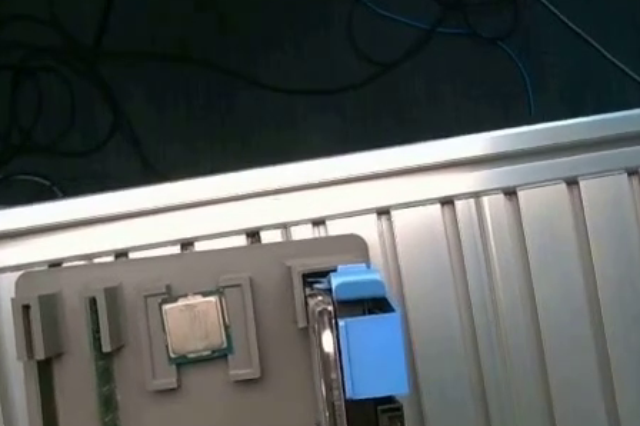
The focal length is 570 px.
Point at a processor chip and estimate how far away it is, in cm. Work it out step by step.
Location: (195, 319)
Edges: (190, 295), (200, 357)
Apparent size = √((200 - 190)² + (357 - 295)²) = 63 px
Physical size ≈ 3.5 cm
Depth = focal length × physical size / apparent size = 570 × 3.5 / 63 = 31.7 cm
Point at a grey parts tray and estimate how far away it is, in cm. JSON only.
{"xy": [166, 359], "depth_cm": 31.9}
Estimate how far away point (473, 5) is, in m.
1.20
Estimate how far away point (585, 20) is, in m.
1.21
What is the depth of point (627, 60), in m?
1.21
